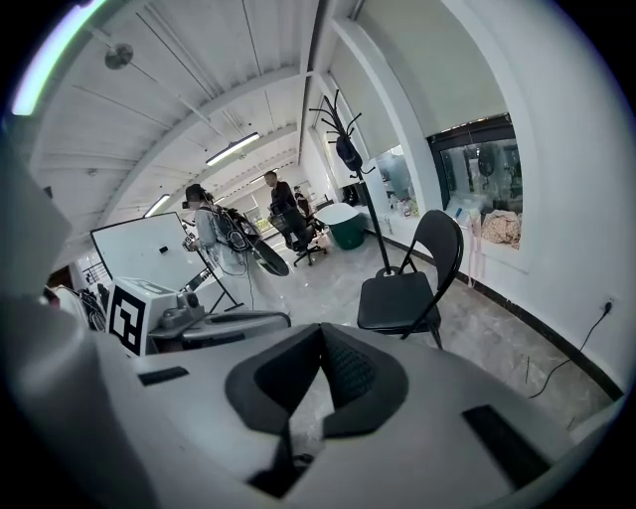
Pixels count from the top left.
Any idea how far the spot at pixel [312, 248] is from the chair at [412, 283]? Round it.
2.3 meters
Any idea how far the spot at pixel [203, 161] is from the spot at pixel [317, 133]? Round it.
2.8 meters
Any idea how far the spot at pixel [368, 243] is from the spot at pixel [332, 241]? Round it.
0.9 meters
Any idea how far the spot at pixel [250, 258] is from the spot at pixel [393, 254]? Round it.
1.6 meters
So how far away from us is the chair at [412, 283] in this picture? Round it.
0.8 meters
How far is the spot at pixel [312, 248] from where the picture was taken? Round it.
3.0 meters
